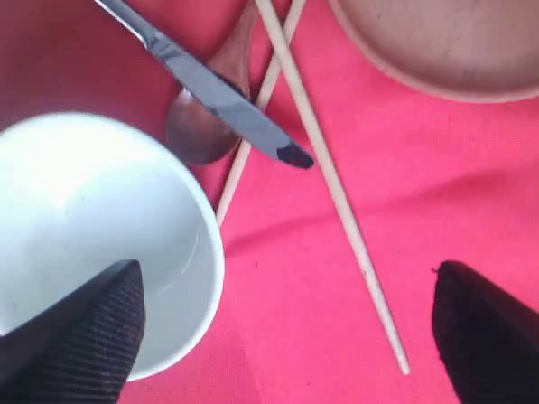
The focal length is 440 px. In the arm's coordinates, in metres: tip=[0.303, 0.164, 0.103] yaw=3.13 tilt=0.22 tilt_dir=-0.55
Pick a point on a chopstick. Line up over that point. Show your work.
Chopstick: pixel (327, 167)
Going straight down, the gripper lands at: (324, 178)
Error right in the image ≈ 0.001 m
Error up in the image ≈ 0.006 m
Image right, in the arm's axes = (cos(yaw), sin(yaw)) = (cos(3.13), sin(3.13)) = (-1.000, 0.012)
Image up, in the arm's axes = (-sin(yaw), cos(yaw)) = (-0.012, -1.000)
Move = error right * image right + error up * image up = 0.001 * (-1.000, 0.012) + 0.006 * (-0.012, -1.000) = (-0.001, -0.006) m
Goal = tip + move = (0.303, 0.164) + (-0.001, -0.006) = (0.302, 0.158) m
Distance to move = sqrt((-0.001)^2 + (-0.006)^2) = 0.006 m
Lined up to begin with (within 0.02 m)? 0.006 < 0.02, so yes
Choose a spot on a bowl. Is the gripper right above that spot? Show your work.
Bowl: pixel (81, 223)
Going straight down, the gripper lands at: (324, 178)
Error right in the image ≈ -0.130 m
Error up in the image ≈ -0.031 m
Image right, in the arm's axes = (cos(yaw), sin(yaw)) = (cos(3.13), sin(3.13)) = (-1.000, 0.012)
Image up, in the arm's axes = (-sin(yaw), cos(yaw)) = (-0.012, -1.000)
Move = error right * image right + error up * image up = -0.130 * (-1.000, 0.012) + (-0.031) * (-0.012, -1.000) = (0.130, 0.029) m
Goal = tip + move = (0.303, 0.164) + (0.130, 0.029) = (0.433, 0.193) m
Distance to move = sqrt(0.130^2 + 0.029^2) = 0.133 m
Lined up (within 0.02 m)? 0.133 >= 0.02, so no
